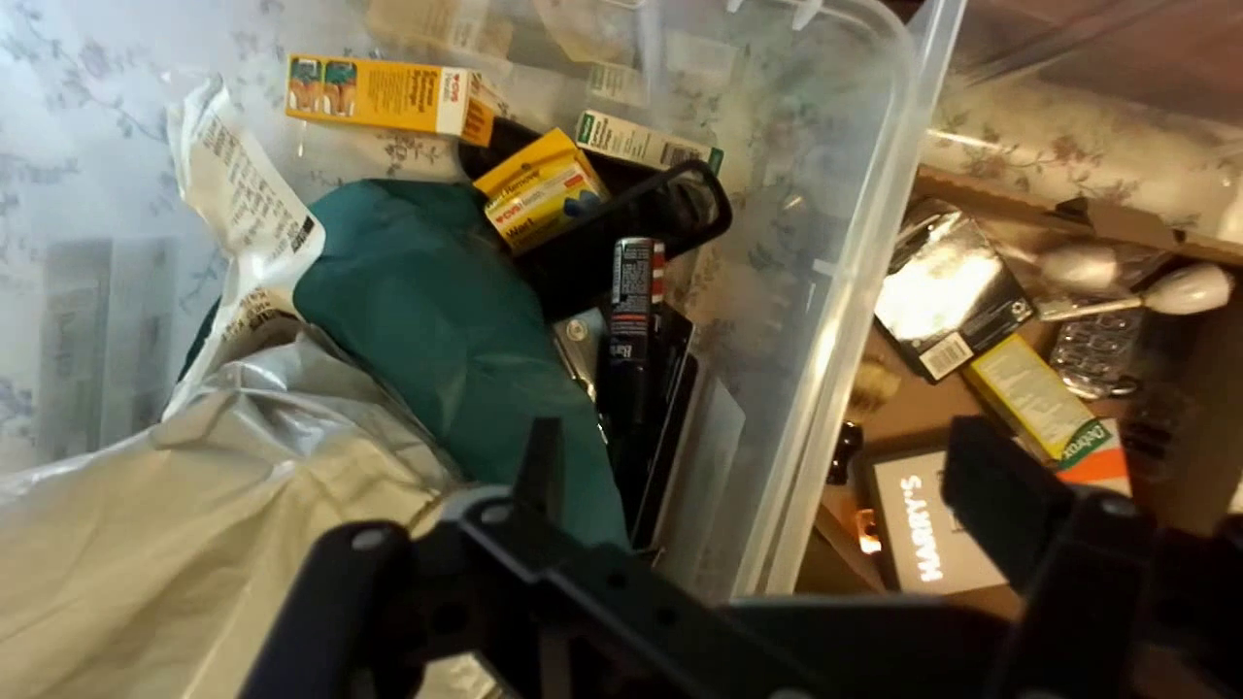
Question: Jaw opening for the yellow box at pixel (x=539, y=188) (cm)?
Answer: 6.0

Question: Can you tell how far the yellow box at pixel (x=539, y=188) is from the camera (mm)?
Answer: 513

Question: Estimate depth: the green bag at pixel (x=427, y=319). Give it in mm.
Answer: 310

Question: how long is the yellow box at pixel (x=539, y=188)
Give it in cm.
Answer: 8.5

